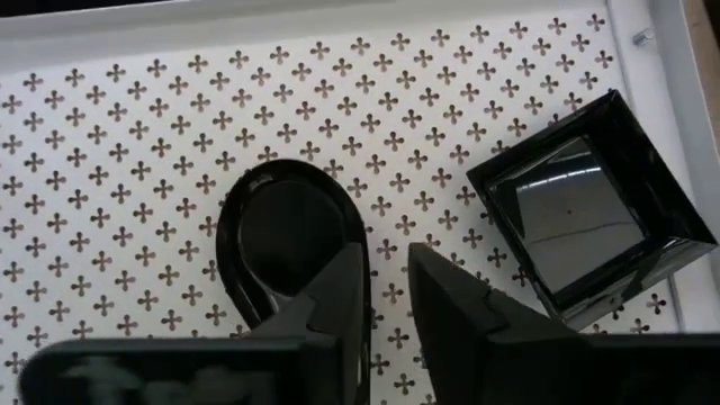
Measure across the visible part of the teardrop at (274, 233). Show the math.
Real size ≈ 5.2 cm
Opposite edges: (219, 270), (343, 190)
Apparent size = √((343 - 219)² + (270 - 190)²) = 148 px
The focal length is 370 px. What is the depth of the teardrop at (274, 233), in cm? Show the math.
Depth = focal length × real size / apparent size = 370 × 5.2 / 148 = 13.0 cm
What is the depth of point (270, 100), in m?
0.141
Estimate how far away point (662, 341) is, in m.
0.036
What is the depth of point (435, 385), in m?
0.085
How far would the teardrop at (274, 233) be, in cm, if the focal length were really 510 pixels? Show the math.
Depth = focal length × real size / apparent size = 510 × 5.2 / 148 = 17.9 cm
